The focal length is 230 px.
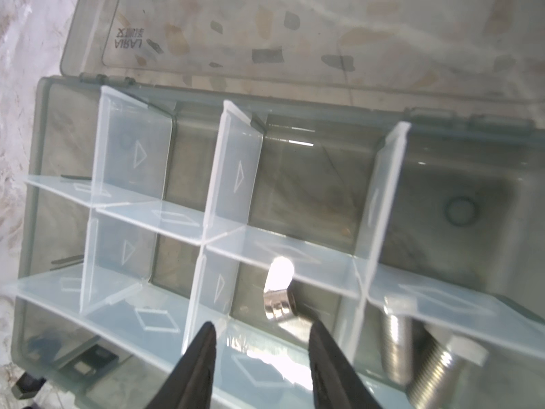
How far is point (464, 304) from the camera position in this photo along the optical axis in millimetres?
105

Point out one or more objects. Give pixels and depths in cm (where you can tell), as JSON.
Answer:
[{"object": "organizer box", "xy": [33, 184]}, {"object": "smoky lid", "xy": [259, 42], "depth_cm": 15.4}, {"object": "silver wing nut", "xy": [279, 297], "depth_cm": 14.3}]

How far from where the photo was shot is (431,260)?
0.131 metres

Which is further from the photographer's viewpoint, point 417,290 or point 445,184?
point 445,184

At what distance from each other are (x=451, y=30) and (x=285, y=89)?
93mm

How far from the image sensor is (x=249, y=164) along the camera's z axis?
0.138 meters

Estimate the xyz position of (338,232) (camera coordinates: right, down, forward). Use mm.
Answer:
(41, 16, 144)

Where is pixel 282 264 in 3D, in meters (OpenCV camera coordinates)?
(0.004, 0.025, 0.101)

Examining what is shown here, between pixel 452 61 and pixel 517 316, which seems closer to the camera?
pixel 517 316

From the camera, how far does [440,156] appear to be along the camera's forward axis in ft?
0.416

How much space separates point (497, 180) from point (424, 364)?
0.317 ft

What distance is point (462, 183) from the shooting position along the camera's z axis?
126 mm

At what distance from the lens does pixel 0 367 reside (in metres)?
0.249

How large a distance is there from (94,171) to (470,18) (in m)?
0.215

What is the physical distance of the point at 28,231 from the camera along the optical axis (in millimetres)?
155

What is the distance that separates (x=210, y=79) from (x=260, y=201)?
9.1 centimetres

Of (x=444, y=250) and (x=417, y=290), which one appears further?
(x=444, y=250)

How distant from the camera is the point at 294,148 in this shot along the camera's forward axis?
0.148 meters
